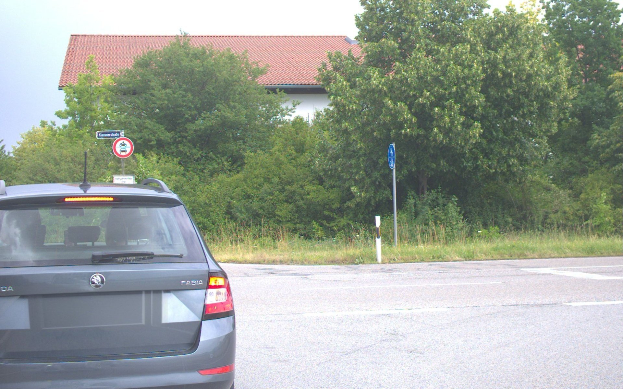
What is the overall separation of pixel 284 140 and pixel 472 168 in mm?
9474

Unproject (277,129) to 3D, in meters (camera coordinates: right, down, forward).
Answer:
(-1.16, -2.21, 40.48)

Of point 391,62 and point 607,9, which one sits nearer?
point 391,62

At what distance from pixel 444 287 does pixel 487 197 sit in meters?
18.4

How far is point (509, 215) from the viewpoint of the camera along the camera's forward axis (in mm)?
35973

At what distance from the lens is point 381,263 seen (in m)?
23.5

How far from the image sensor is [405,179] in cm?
3269

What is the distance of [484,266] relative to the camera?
2147cm

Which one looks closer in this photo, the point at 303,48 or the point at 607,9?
the point at 607,9

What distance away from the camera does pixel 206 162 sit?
1512 inches

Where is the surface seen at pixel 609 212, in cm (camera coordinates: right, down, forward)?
(896, 65, 3326)

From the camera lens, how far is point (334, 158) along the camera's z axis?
108ft

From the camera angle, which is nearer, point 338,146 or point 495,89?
point 495,89

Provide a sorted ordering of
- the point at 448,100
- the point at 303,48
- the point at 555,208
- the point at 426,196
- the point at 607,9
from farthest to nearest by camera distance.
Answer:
the point at 303,48 → the point at 607,9 → the point at 555,208 → the point at 426,196 → the point at 448,100

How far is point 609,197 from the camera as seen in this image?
32.8 metres

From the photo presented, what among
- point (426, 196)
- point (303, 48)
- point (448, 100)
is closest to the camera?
point (448, 100)

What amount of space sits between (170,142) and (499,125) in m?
12.0

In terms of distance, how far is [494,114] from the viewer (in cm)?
3211

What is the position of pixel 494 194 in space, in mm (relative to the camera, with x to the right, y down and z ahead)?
(6285, 116, 37654)

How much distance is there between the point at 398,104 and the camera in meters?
31.0

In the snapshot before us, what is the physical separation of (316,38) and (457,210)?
99.0 feet

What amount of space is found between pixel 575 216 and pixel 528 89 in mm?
5090

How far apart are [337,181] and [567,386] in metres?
27.3
